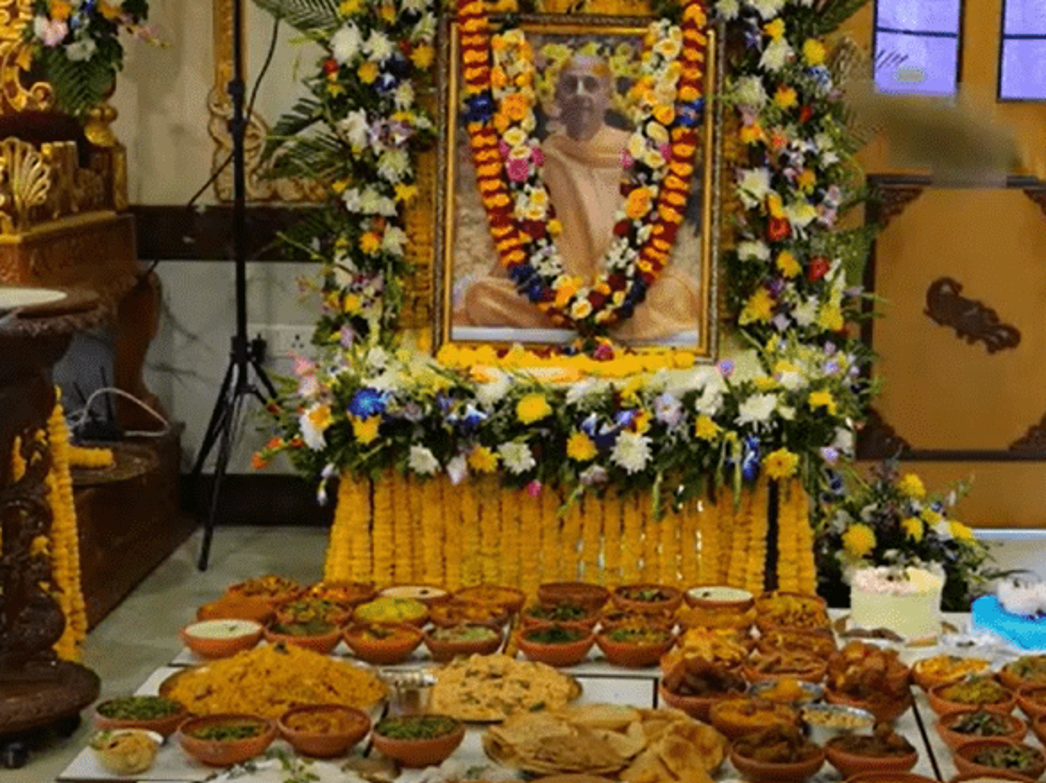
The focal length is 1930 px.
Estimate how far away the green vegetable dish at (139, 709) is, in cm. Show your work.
Endpoints: (96, 708), (182, 708)
True span: about 14.7 cm
Span in pixels = 182 - 96 = 86 px
Distance = focal length * true span / span in pixels = 1930 * 14.7 / 86 = 329.9 cm
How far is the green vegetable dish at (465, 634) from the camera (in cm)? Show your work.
Endpoints: (431, 634), (499, 634)
True span: about 13.3 cm
Span in pixels = 499 - 431 = 68 px
Distance = focal length * true span / span in pixels = 1930 * 13.3 / 68 = 377.5 cm
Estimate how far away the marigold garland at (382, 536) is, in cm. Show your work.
Endpoints: (381, 479), (385, 586)
True span: about 29.6 cm
Span in pixels = sqrt((385 - 381)^2 + (586 - 479)^2) = 107 px
Distance = focal length * true span / span in pixels = 1930 * 29.6 / 107 = 533.9 cm
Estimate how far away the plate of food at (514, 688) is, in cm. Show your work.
Endpoints: (429, 688), (581, 689)
True span: about 26.8 cm
Span in pixels = sqrt((581 - 429)^2 + (689 - 688)^2) = 152 px
Distance = focal length * true span / span in pixels = 1930 * 26.8 / 152 = 340.3 cm
